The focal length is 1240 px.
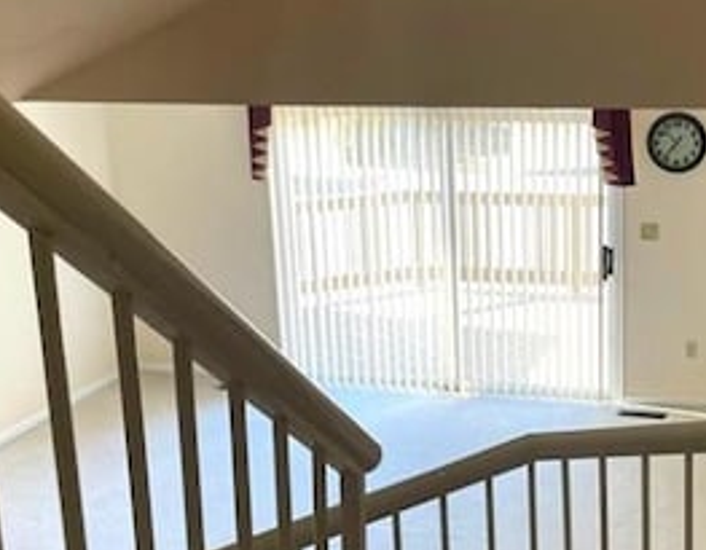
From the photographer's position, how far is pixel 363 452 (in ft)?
4.75

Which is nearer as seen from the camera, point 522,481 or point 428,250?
point 522,481

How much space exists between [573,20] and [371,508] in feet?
3.39

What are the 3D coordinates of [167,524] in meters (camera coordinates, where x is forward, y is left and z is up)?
(6.12, 0.89, -1.21)

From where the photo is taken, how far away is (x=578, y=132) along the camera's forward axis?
24.1 feet

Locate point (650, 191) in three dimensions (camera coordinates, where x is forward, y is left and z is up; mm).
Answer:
(7337, -1786, 502)

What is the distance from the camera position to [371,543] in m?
5.67

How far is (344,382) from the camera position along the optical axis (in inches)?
330

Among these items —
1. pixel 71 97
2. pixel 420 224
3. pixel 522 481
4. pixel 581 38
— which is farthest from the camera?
pixel 420 224

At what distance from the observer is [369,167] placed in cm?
789

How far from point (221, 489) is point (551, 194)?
8.74 feet

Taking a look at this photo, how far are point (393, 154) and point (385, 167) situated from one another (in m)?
0.11

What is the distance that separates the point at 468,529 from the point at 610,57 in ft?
13.2

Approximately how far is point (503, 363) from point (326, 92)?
5540 mm

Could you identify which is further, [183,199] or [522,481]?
[183,199]

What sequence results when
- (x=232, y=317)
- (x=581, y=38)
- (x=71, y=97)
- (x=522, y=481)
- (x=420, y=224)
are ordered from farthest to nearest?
(x=420, y=224)
(x=522, y=481)
(x=71, y=97)
(x=581, y=38)
(x=232, y=317)

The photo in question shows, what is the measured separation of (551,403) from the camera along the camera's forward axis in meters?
7.85

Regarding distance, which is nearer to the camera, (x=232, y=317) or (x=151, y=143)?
(x=232, y=317)

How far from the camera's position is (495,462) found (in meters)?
2.25

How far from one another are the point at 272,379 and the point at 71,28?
4.63 feet

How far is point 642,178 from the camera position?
7.34 metres

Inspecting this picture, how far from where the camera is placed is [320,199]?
8.07 metres

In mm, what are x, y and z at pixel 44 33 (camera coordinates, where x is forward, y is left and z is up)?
(2413, 562, 443)
